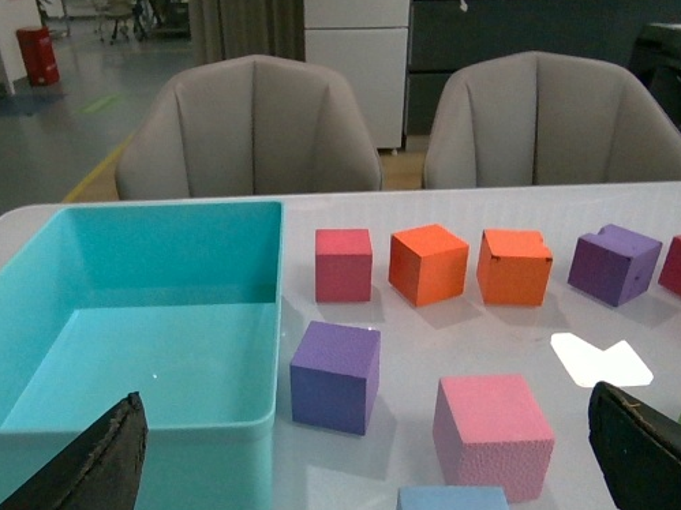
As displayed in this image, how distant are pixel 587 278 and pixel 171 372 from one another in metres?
0.442

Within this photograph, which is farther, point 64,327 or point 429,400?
point 64,327

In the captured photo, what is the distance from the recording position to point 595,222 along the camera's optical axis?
77.7cm

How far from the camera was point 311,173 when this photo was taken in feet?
3.346

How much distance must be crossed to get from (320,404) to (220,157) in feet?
2.410

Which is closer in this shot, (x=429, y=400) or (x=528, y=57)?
(x=429, y=400)

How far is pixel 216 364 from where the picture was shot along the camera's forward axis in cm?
49.3

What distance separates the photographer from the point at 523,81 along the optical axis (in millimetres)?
1039

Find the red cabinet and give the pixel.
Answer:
[38, 53]

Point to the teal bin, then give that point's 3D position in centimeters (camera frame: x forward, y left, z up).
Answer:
(208, 471), at (31.0, 7.7, -12.7)

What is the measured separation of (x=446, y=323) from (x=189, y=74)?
747 mm

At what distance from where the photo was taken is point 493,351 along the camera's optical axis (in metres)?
0.520

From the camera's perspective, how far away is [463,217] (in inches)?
31.14

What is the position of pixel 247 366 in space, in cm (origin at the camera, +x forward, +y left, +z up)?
(49.1, 8.5, -10.2)

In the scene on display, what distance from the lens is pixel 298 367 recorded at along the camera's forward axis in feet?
1.307

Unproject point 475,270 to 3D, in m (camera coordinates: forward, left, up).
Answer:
(0.654, -0.158, -0.019)

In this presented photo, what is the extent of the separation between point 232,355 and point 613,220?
0.576m

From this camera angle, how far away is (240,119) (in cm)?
103.8
